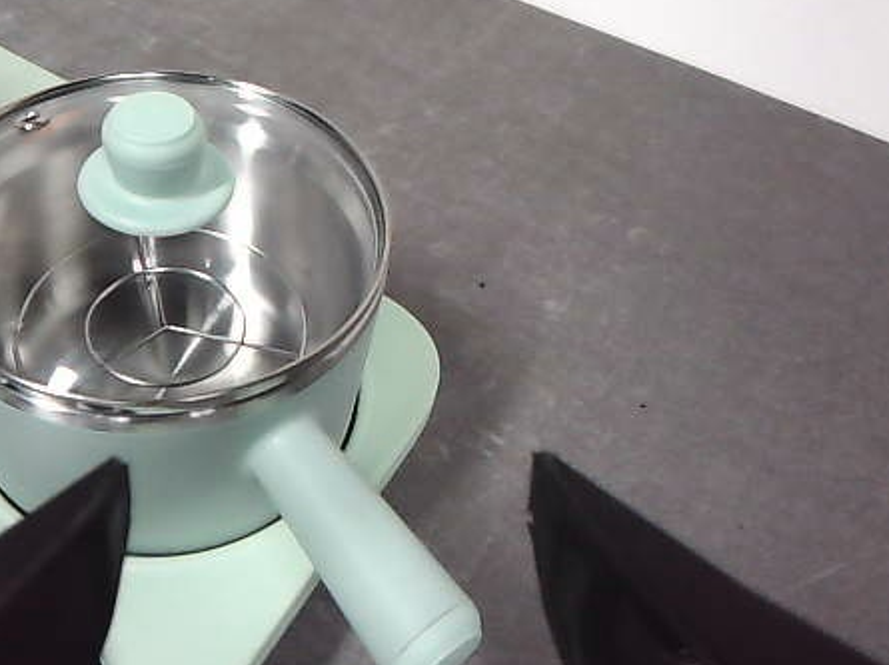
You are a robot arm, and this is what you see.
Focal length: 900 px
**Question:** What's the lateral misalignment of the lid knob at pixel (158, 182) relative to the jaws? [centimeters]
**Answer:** About 5.1 centimetres to the left.

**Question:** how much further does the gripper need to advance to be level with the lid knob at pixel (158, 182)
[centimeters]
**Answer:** Something like 15.6 centimetres.

